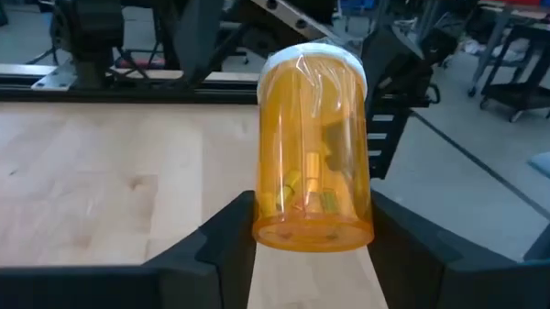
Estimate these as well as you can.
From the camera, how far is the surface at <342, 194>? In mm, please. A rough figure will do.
88 millimeters
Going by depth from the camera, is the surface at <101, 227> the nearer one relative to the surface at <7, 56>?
yes
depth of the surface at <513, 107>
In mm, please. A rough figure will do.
2640 millimeters
